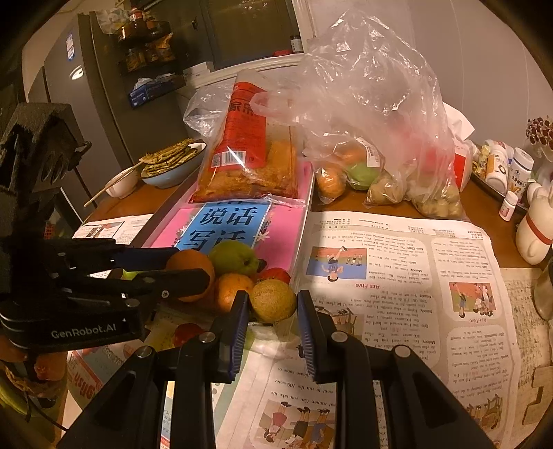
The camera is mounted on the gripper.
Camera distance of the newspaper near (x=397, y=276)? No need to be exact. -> 7 inches.
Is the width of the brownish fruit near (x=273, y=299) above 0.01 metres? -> Yes.
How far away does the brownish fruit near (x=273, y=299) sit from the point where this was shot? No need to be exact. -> 4 inches.
